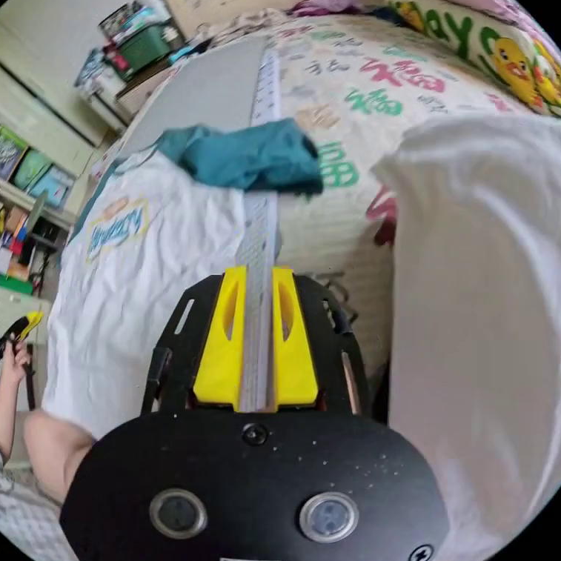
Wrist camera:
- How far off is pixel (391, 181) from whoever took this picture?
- 14.3 centimeters
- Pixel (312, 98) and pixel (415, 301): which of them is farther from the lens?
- Pixel (312, 98)
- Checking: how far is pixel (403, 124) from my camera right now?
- 29.9 centimeters
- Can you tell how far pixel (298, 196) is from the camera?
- 31.0 centimeters
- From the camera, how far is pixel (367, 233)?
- 27.1 centimeters
